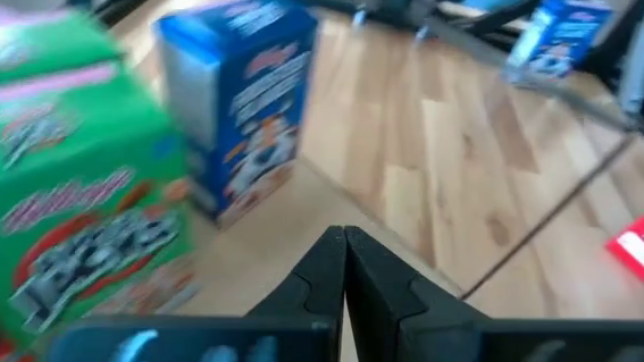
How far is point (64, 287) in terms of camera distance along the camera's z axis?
129mm

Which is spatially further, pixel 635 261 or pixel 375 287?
pixel 635 261

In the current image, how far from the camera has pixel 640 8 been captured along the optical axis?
0.560m

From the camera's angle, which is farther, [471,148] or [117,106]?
[471,148]

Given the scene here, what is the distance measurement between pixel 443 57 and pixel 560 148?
0.716 feet

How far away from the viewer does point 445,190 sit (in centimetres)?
36.7

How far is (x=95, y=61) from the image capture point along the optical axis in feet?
0.429

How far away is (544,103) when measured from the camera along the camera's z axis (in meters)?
0.529

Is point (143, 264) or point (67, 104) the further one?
point (143, 264)

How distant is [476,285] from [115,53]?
29.0 centimetres

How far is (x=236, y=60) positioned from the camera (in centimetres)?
15.7

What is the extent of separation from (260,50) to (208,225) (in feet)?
0.394

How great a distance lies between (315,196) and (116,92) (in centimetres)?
16.7

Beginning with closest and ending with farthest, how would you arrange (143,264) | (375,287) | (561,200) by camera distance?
(375,287), (143,264), (561,200)

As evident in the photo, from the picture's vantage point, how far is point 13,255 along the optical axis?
0.106 meters

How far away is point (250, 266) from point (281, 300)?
165 mm

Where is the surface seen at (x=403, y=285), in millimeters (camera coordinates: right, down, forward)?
(15, 20, 70)

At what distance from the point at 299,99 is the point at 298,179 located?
7.6 centimetres

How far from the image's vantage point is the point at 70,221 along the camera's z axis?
11.4 centimetres

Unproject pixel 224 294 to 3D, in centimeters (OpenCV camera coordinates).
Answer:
(-5.5, 6.4, 20.6)

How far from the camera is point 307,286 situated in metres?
0.068

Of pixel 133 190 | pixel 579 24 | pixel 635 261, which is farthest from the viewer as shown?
pixel 579 24

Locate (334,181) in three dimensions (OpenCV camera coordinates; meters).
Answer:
(0.011, 0.000, 0.347)
